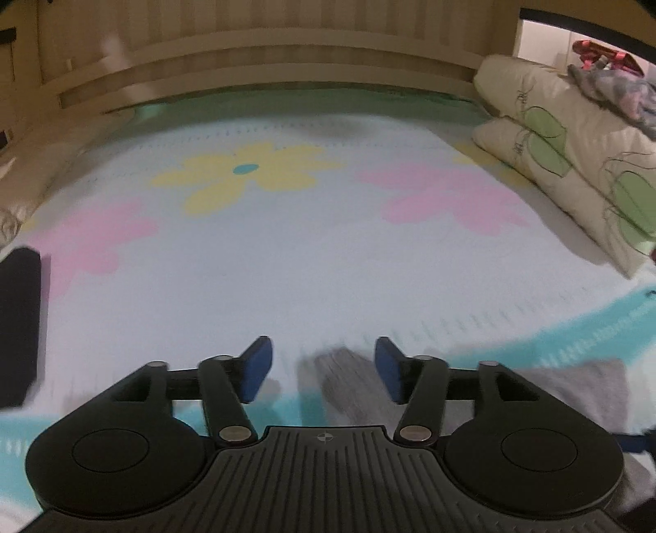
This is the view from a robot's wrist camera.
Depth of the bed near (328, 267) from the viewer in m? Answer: 0.342 m
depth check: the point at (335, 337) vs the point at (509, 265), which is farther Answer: The point at (509, 265)
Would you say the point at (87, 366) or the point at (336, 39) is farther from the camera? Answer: The point at (336, 39)
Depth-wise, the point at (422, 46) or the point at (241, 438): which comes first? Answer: The point at (241, 438)
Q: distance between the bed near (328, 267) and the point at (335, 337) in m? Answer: 0.094 m
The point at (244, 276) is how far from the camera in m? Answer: 0.327 m
